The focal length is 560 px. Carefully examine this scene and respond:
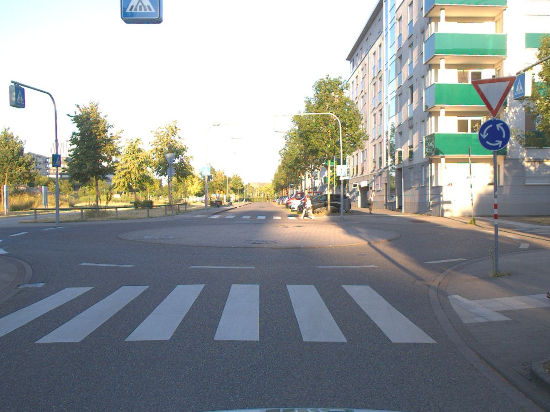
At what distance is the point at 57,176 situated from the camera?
89.7 ft

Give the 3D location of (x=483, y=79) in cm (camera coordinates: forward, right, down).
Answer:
(1095, 413, -240)

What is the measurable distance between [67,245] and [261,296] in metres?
11.1

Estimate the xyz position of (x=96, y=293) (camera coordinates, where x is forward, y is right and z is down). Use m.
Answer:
(9.55, -3.05, 1.43)

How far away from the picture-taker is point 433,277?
11186mm

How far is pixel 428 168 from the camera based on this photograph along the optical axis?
35.5 m

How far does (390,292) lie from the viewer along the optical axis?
954cm

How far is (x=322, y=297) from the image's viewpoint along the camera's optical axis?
892 cm

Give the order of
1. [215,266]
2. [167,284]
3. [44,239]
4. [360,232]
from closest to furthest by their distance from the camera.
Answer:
1. [167,284]
2. [215,266]
3. [44,239]
4. [360,232]

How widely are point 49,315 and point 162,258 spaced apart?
6663 mm

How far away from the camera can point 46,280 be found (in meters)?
11.3

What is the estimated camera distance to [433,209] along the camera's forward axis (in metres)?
34.7

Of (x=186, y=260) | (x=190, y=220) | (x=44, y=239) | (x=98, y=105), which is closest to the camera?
(x=186, y=260)

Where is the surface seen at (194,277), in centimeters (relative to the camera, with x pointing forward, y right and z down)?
(1113, -161, 136)

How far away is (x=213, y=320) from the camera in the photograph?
282 inches

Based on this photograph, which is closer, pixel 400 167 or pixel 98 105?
pixel 98 105

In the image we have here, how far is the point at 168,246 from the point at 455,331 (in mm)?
11849

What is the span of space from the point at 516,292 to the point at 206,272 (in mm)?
6119

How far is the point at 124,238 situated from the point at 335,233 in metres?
7.88

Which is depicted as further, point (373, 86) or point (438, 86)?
point (373, 86)

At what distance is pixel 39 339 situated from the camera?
6.34 m

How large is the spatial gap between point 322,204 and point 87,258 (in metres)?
30.0
